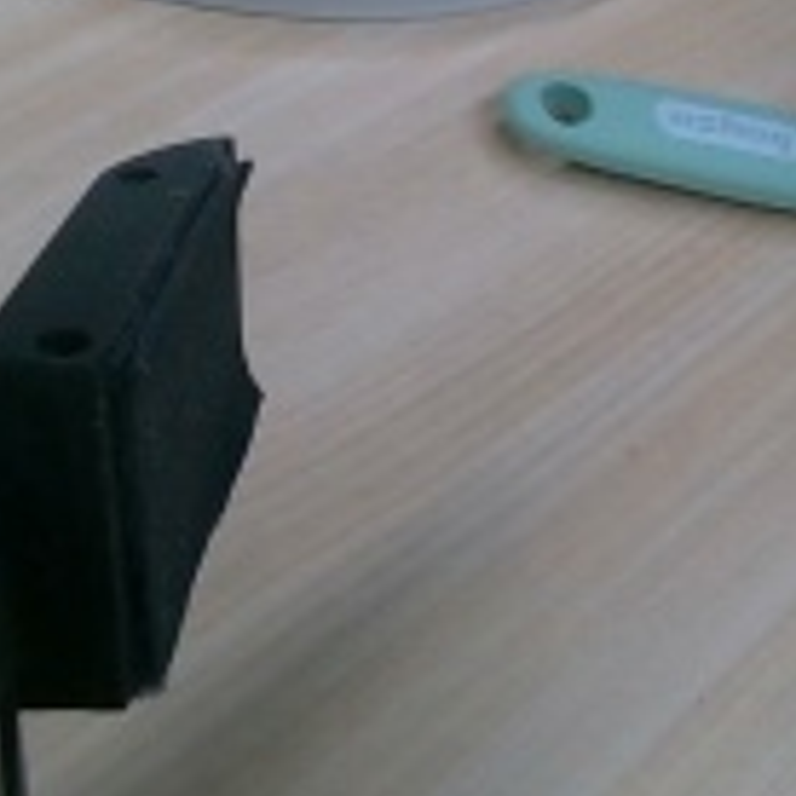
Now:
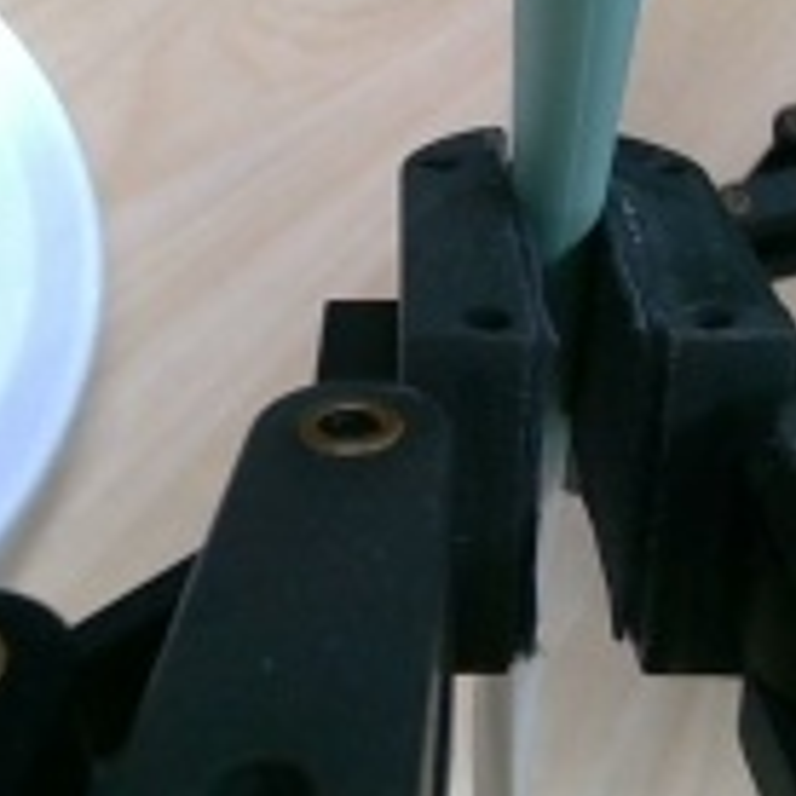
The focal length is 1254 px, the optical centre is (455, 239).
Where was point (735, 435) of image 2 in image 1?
on the gripper
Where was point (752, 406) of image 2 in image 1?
on the gripper
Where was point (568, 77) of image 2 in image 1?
moved
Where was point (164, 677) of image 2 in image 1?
on the gripper
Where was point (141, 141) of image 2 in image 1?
out of view
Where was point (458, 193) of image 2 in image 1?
on the gripper
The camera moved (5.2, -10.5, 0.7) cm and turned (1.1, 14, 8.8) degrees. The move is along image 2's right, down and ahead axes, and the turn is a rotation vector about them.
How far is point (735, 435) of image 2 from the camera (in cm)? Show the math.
Match in image 1: it moves with the camera, so can't triangulate
Depth ≈ 8.2 cm
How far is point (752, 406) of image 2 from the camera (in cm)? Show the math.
Match in image 1: it moves with the camera, so can't triangulate
Depth ≈ 8.2 cm
